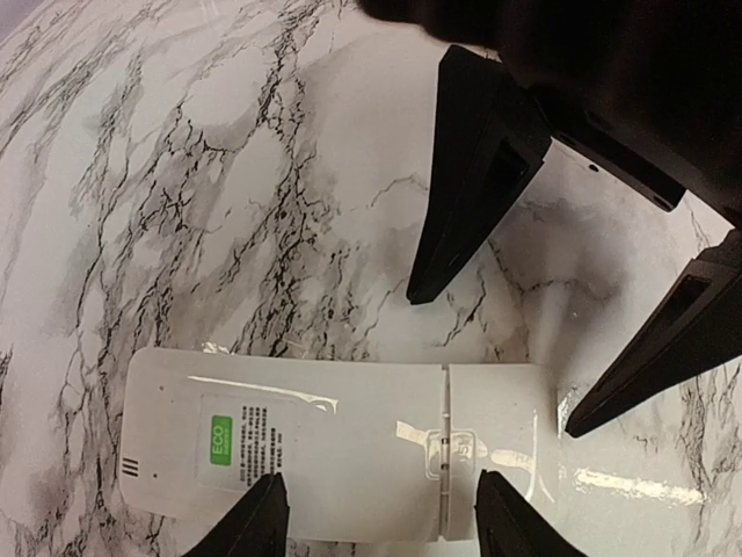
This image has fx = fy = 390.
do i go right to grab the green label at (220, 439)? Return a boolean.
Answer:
False
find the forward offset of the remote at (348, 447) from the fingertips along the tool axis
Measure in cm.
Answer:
It's 1.4 centimeters.
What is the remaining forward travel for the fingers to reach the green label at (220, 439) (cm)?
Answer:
The green label at (220, 439) is 1.3 centimeters ahead.
